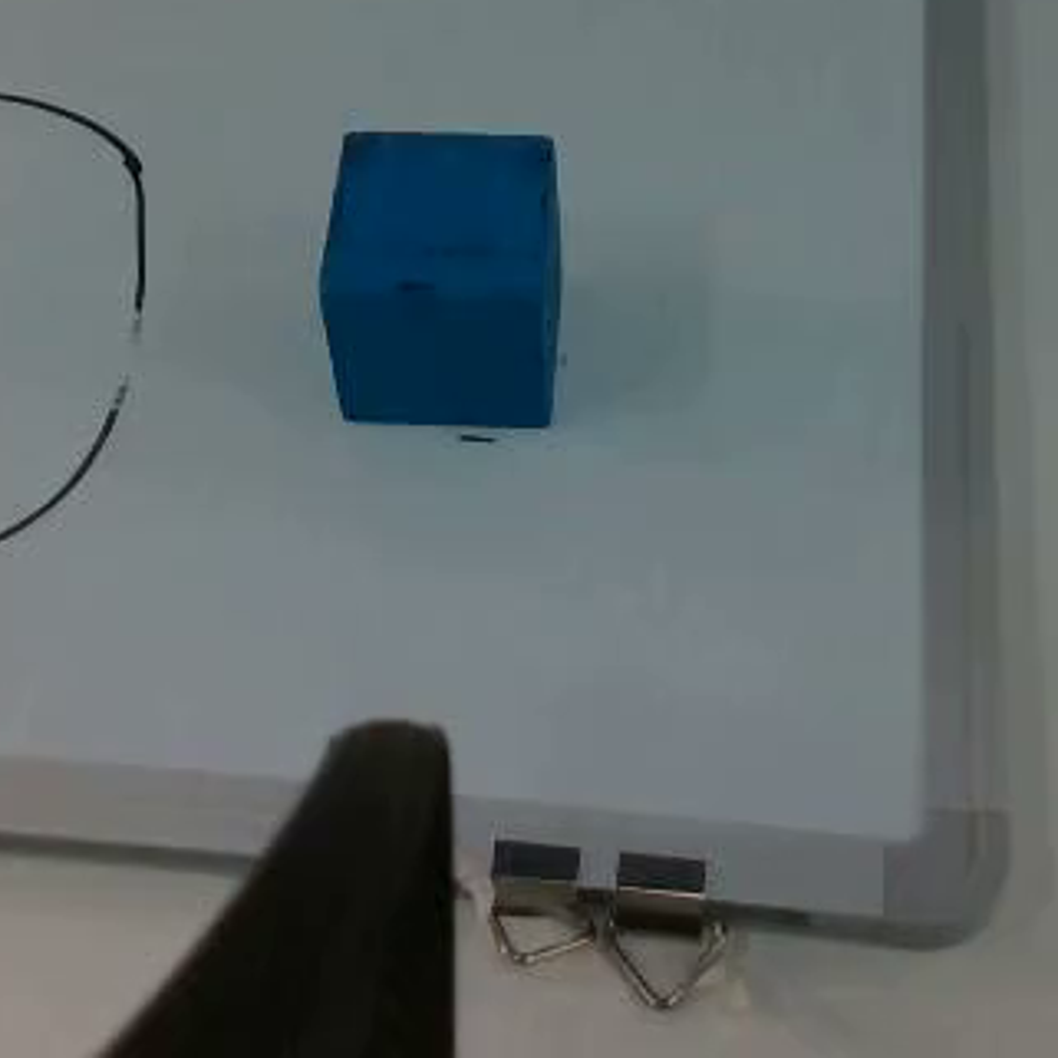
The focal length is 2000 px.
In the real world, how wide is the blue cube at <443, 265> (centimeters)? about 5.1 centimeters
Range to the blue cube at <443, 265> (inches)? about 16.8 inches
